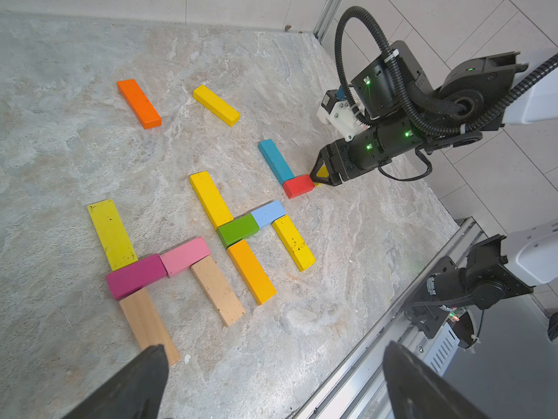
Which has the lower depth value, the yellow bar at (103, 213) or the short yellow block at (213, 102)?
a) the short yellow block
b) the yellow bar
b
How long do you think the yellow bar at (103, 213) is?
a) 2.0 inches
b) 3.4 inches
b
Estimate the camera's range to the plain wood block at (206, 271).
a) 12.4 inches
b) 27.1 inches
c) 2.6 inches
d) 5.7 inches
a
